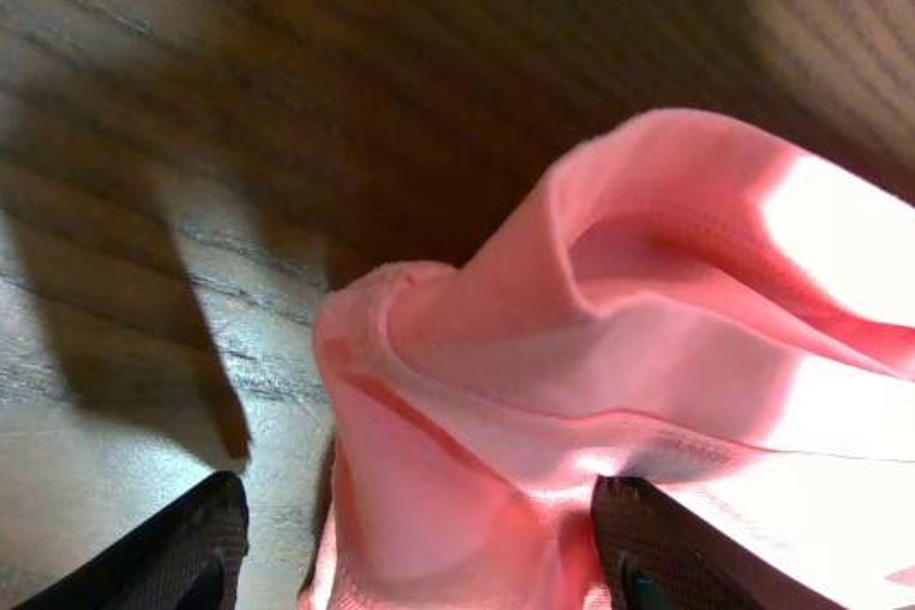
**Question:** Is the pink cloth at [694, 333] to the gripper's left or to its right?
(A) right
(B) left
**Answer:** A

**Question:** Vertical misalignment, gripper frame, to the pink cloth: how much and which way?
(A) down 0.026 m
(B) up 0.026 m
**Answer:** B

**Question:** Give the along-axis distance from the fingertip plane to the pink cloth.
**Answer:** 0.012 m.

